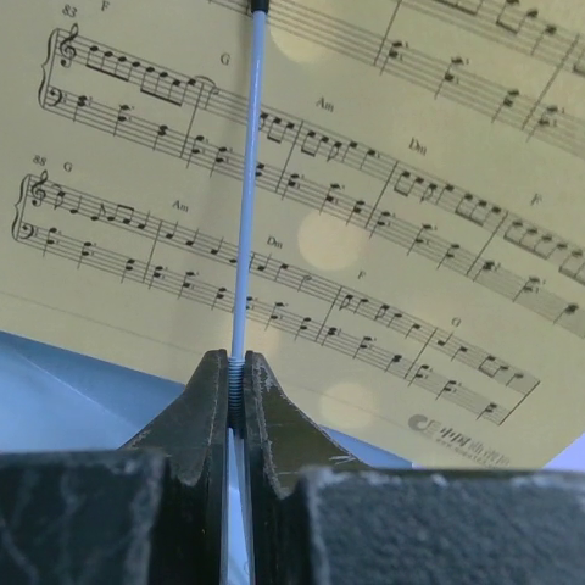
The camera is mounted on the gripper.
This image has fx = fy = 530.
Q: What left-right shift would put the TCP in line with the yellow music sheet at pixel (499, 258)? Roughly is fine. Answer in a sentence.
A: I'd say 8 cm right.
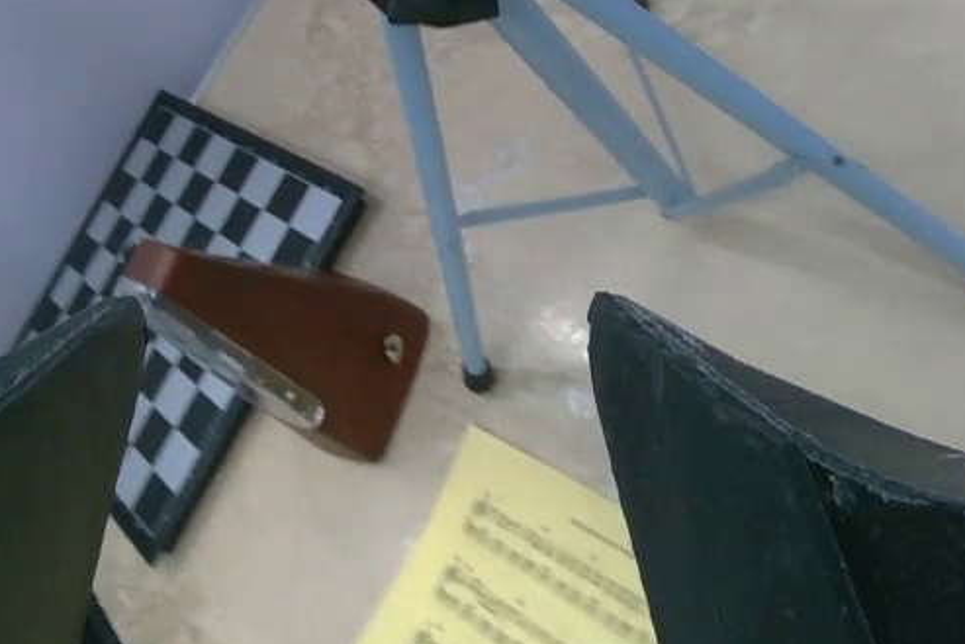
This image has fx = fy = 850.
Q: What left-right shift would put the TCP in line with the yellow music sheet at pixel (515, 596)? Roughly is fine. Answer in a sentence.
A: I'd say 8 cm right.
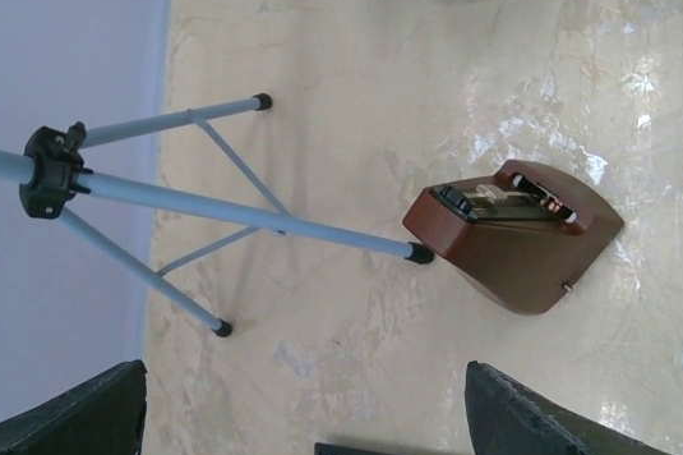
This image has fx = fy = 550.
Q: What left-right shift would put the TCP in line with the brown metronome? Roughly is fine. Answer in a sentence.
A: I'd say 12 cm right.
